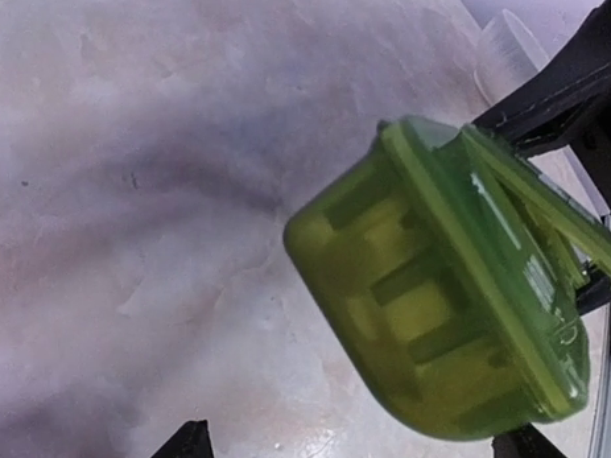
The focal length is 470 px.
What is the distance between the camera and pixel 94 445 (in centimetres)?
10.5

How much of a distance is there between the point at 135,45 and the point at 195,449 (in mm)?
150

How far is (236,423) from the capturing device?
13.4cm

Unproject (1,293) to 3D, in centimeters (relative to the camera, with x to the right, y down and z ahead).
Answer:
(-8.1, 1.8, 10.6)

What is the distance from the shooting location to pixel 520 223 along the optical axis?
0.208 ft

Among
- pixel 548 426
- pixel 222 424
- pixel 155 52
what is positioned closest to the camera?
pixel 222 424

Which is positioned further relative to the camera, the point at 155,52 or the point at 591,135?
the point at 155,52

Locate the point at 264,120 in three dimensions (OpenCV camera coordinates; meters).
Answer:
(-0.018, -0.047, 0.199)

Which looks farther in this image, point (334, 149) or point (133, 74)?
point (334, 149)

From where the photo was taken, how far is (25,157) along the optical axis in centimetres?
12.4

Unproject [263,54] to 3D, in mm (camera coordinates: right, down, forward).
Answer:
(-22, -85, 219)

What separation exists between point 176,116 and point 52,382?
0.105 m

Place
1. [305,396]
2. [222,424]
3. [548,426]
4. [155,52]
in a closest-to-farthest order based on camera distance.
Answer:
[222,424], [305,396], [155,52], [548,426]

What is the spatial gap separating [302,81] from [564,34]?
1.719 feet

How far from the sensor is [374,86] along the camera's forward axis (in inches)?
10.89

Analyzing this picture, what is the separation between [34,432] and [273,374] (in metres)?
0.079

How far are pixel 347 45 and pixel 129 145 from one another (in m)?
0.177

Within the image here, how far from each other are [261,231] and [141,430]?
84mm

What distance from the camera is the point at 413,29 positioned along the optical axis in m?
0.369

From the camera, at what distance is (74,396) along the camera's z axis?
108mm

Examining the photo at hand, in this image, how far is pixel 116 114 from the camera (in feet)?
0.499

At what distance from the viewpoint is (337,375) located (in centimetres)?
16.6

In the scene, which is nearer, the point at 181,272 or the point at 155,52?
the point at 181,272
